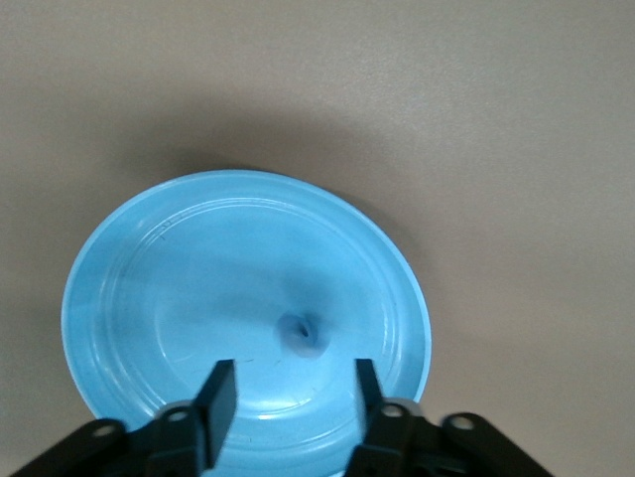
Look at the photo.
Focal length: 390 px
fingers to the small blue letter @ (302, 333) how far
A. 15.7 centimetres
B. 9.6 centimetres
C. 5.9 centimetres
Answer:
C.
